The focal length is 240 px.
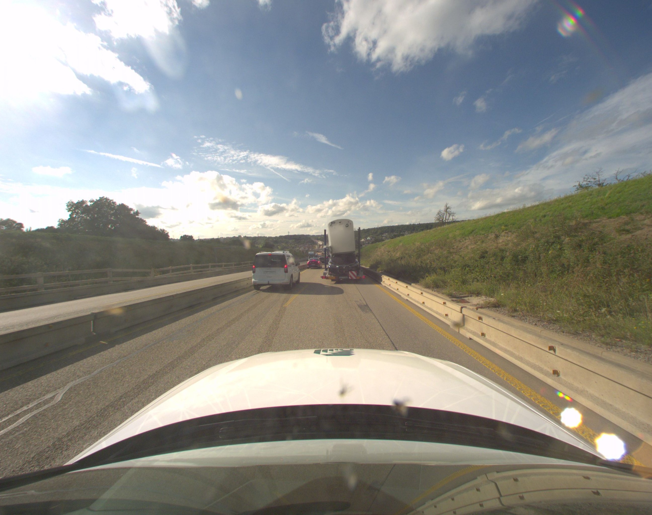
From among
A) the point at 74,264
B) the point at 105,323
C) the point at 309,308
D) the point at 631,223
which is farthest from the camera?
the point at 74,264

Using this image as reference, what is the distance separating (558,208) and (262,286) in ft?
70.9

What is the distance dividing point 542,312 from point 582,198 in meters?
18.5

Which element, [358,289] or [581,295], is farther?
[358,289]

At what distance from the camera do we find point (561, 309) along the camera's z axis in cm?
536

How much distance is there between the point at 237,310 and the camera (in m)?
7.10

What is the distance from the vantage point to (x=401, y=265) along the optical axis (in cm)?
1771

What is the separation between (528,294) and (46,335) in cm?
983

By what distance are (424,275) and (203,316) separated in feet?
35.8

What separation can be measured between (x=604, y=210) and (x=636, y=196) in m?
1.30

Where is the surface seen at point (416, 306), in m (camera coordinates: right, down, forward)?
(2.53, 1.48, 7.19)

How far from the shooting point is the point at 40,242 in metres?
42.2

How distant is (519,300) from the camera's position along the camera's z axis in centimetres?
606

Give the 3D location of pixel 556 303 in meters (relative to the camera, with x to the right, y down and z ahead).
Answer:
(5.21, 1.07, 5.63)

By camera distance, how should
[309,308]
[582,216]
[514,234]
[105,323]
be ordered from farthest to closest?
1. [514,234]
2. [582,216]
3. [309,308]
4. [105,323]

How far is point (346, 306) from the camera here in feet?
24.3

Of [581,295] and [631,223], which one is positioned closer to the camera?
[581,295]

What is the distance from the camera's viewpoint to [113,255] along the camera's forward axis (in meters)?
52.8

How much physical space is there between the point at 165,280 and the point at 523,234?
79.1ft

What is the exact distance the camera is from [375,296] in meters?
9.11

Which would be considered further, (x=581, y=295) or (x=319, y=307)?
(x=319, y=307)

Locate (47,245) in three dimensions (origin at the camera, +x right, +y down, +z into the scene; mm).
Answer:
(-49100, -1769, 42348)

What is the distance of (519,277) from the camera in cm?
807
